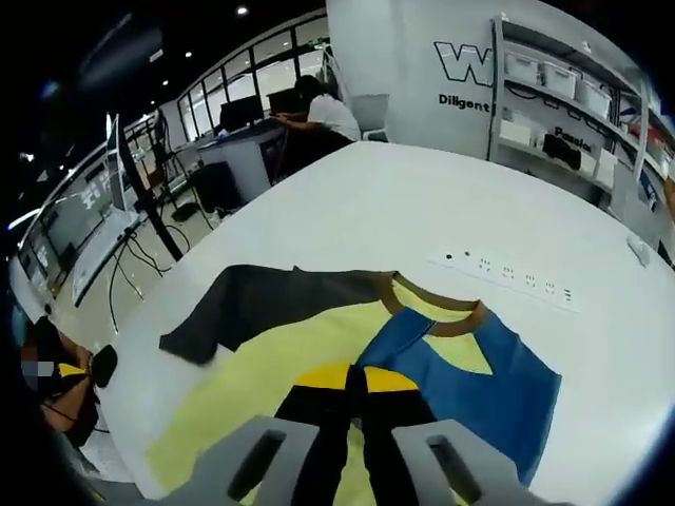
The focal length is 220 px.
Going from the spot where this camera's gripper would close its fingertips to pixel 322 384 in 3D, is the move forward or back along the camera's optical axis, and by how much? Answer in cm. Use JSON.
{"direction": "back", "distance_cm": 4.3}

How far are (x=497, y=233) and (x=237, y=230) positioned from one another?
1.716 feet

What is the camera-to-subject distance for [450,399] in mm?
164

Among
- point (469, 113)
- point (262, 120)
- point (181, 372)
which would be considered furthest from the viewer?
point (262, 120)

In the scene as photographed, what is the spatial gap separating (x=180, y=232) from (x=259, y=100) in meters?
1.840

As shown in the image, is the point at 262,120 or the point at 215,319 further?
the point at 262,120

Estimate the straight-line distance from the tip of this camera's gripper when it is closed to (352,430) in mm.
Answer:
104

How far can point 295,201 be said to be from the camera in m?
0.488

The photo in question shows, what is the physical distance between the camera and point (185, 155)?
10.285 feet

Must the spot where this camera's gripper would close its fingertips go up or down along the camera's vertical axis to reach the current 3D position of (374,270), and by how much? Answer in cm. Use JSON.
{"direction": "up", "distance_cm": 4.7}

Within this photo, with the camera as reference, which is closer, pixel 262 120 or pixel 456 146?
pixel 456 146

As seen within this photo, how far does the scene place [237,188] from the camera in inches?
79.38

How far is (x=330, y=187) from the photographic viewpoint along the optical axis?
0.524 metres

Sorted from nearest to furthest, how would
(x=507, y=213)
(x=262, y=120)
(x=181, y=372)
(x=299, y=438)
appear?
1. (x=299, y=438)
2. (x=181, y=372)
3. (x=507, y=213)
4. (x=262, y=120)

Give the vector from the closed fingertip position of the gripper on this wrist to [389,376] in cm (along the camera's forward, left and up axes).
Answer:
(-3.5, -0.7, 0.3)

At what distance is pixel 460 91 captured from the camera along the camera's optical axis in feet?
4.879

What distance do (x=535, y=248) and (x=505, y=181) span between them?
1.059 feet

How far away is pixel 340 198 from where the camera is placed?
0.474 metres

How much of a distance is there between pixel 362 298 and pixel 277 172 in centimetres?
195.8

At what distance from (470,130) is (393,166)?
1.889 meters

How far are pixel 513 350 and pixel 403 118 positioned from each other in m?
2.473

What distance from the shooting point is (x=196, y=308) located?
276mm

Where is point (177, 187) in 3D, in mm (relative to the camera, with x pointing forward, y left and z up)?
(2862, 3028, 1361)

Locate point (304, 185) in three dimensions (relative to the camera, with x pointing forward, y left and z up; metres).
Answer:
(0.555, 0.121, 0.211)

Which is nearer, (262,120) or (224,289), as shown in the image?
(224,289)

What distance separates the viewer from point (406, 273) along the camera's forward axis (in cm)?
30.2

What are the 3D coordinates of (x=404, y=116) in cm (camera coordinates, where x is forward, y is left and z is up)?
(195.1, -58.4, 158.8)
